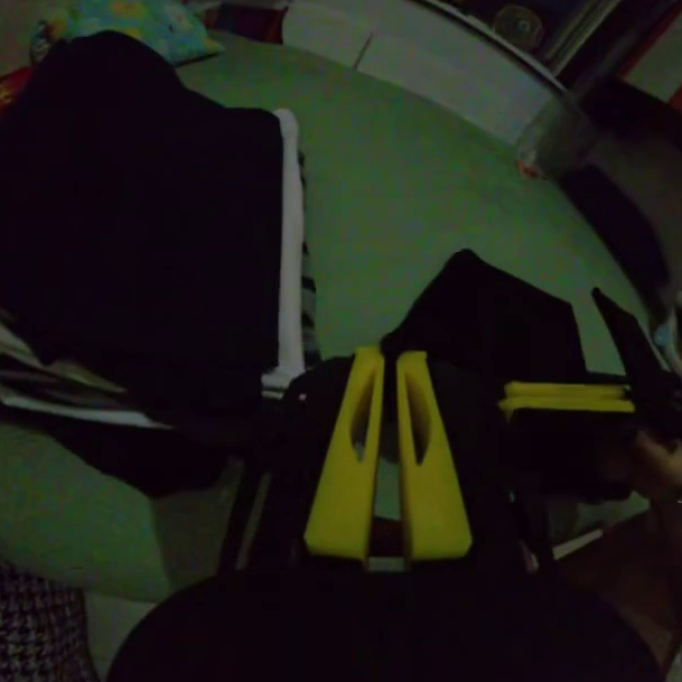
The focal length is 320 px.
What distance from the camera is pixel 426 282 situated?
2.108ft

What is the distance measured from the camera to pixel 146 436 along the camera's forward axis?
0.998 ft

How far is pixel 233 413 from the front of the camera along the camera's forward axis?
29.2 centimetres

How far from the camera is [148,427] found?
29.4 centimetres

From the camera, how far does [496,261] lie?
0.793 metres

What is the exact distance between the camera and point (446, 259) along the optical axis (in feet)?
2.345

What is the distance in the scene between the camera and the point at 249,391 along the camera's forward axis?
0.295 meters
